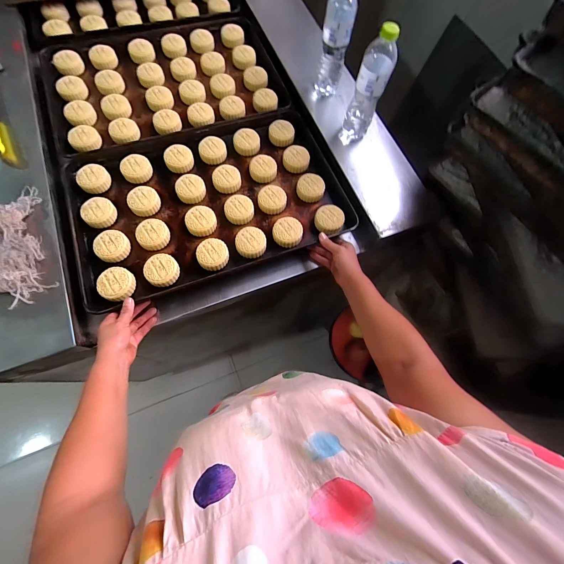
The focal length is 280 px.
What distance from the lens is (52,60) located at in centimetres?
74.6

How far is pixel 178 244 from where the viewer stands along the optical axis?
620 mm

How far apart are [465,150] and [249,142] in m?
0.53

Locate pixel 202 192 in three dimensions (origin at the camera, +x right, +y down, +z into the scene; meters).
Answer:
(-0.186, -0.211, 0.653)

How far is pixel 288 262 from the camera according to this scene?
0.64 m

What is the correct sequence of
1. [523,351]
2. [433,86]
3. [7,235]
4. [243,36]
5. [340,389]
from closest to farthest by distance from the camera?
[340,389] < [7,235] < [523,351] < [243,36] < [433,86]

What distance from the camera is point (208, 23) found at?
0.83 meters

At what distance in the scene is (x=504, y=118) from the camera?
1.834ft

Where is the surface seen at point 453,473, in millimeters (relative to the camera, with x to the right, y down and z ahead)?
(125, 139, 202)

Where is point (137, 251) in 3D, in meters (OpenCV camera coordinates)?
(-0.317, -0.066, 0.611)

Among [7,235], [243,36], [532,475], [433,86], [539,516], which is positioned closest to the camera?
[539,516]

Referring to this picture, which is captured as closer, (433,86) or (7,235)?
(7,235)

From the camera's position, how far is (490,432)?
23.9cm

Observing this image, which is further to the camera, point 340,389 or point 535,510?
point 340,389

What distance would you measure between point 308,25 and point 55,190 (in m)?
0.88

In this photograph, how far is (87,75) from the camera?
0.77m

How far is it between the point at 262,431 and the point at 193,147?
0.66 m

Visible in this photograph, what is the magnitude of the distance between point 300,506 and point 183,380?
4.178 feet

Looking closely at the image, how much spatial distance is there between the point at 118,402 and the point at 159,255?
288 millimetres

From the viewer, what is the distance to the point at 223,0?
2.848ft

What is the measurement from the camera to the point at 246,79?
78.1 centimetres

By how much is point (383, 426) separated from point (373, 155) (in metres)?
1.03

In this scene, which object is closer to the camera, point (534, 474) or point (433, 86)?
point (534, 474)
